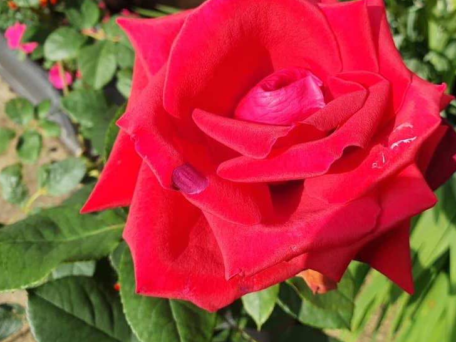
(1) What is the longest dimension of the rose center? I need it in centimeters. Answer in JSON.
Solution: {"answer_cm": 3.0}
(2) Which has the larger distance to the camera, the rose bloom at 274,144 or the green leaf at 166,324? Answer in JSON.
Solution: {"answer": "green leaf"}
